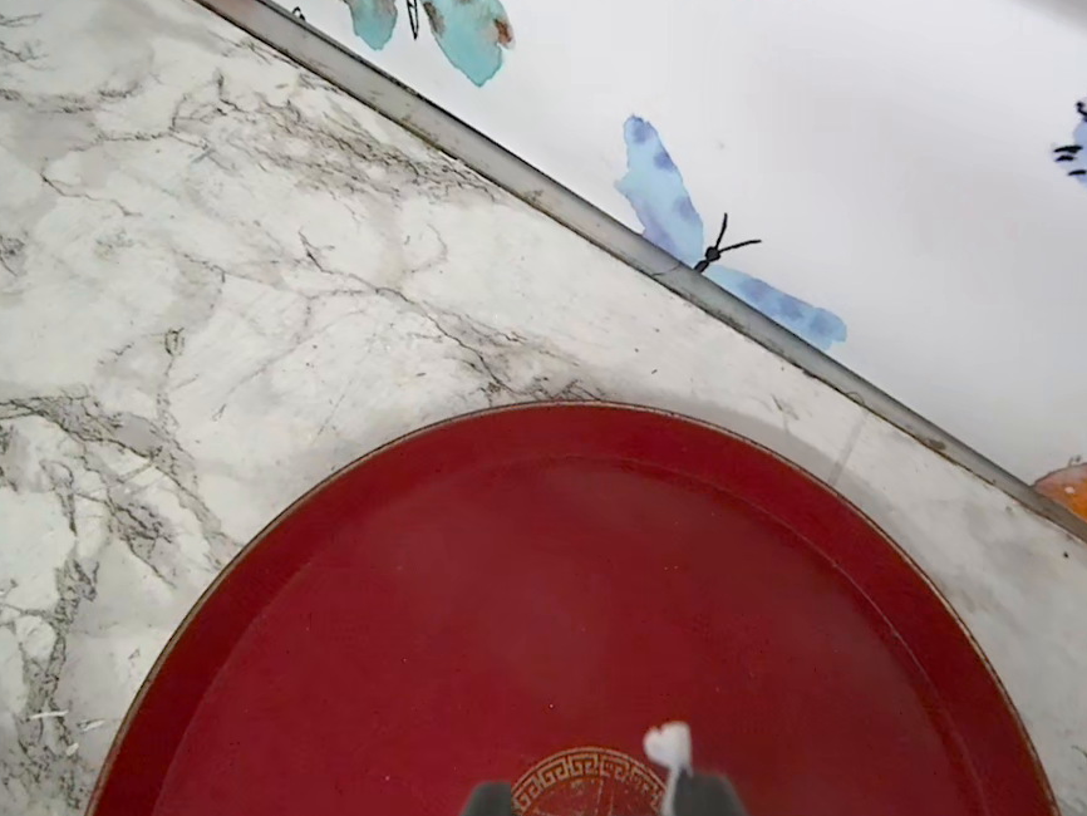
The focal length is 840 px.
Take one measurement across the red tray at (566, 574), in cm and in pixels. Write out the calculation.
Real size ≈ 29.8 cm
Opposite edges: (109, 760), (1034, 760)
Apparent size = 1034 - 109 = 925 px
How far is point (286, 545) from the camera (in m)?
0.299
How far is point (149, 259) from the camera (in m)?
0.382
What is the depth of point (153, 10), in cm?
47.1
